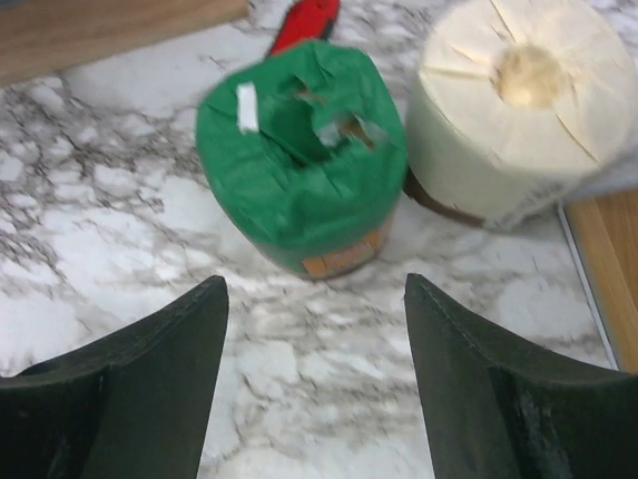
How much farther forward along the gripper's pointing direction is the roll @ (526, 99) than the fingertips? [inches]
~4.9 in
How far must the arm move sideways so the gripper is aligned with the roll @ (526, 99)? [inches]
Right by 4.5 in
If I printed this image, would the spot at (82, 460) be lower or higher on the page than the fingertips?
Lower
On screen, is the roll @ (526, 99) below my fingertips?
No
